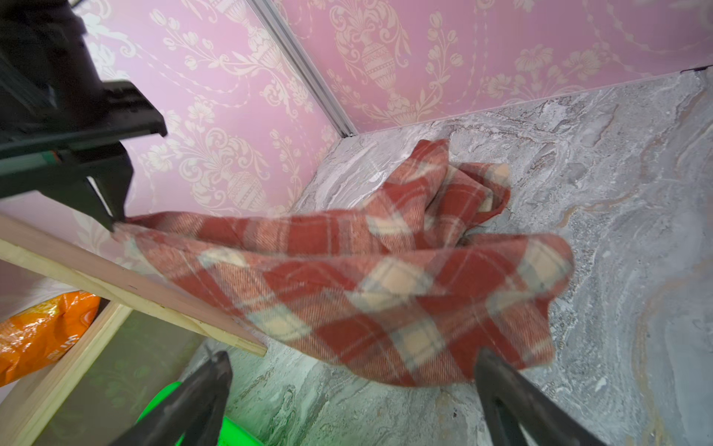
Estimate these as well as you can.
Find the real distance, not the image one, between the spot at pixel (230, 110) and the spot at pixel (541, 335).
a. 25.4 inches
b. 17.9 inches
a. 25.4 inches
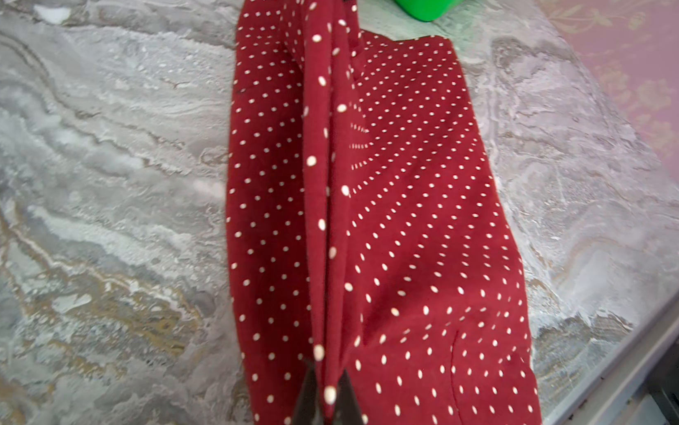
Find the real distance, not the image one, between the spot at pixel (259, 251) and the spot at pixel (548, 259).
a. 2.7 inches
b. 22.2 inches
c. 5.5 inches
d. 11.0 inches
d. 11.0 inches
